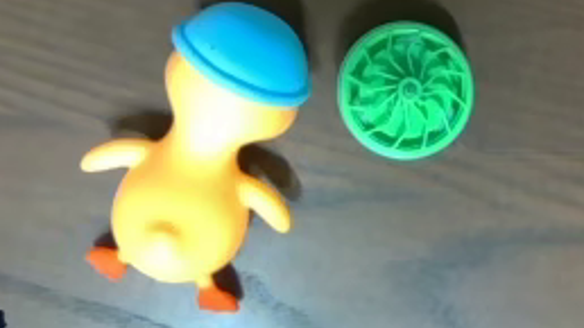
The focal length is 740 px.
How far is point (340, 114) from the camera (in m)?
0.300
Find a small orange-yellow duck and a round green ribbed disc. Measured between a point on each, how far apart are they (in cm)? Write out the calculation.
Small orange-yellow duck: pixel (236, 75), depth ≈ 25.1 cm
Round green ribbed disc: pixel (406, 84), depth ≈ 27.5 cm
Offset across the image ≈ 6.0 cm
Depth offset = 27.5 - 25.1 = 2.4 cm
Distance = √(offset across the image² + depth offset²) = √(6.0² + 2.4²) = 6.5 cm
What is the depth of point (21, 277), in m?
0.295
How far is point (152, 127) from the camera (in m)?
0.297
